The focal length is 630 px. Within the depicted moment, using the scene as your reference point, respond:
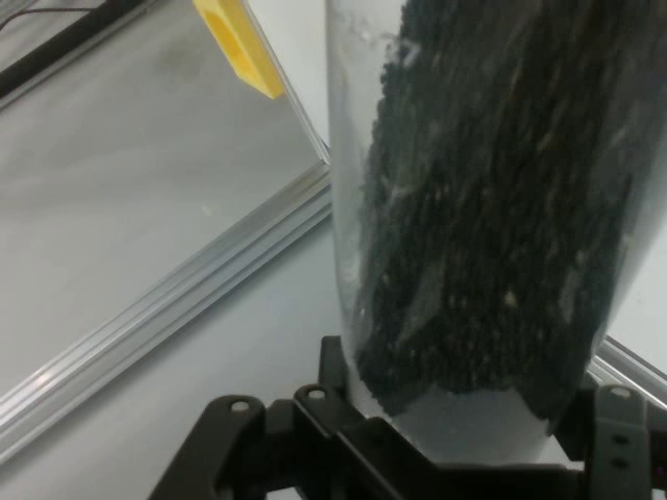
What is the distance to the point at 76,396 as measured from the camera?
898 mm

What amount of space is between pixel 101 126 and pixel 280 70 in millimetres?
740

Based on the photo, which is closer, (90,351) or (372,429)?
(372,429)

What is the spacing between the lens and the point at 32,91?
1669 millimetres

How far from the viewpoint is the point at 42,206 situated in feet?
4.221

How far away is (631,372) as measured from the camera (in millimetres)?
473

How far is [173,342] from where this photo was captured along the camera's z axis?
3.048 feet

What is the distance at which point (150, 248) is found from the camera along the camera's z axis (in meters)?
1.112

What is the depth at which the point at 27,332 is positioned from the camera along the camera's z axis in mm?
1053

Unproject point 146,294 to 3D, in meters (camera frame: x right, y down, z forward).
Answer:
(-0.281, 0.067, 0.947)

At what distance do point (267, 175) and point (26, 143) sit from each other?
694 mm

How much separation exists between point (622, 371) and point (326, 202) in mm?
581

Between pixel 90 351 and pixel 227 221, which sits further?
pixel 227 221

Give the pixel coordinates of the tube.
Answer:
(490, 208)

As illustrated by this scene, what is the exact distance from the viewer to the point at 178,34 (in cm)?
162.5

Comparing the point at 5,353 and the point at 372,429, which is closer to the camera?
the point at 372,429

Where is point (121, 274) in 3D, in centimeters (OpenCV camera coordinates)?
(-36.6, 4.3, 108.9)

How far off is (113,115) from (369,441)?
1476mm
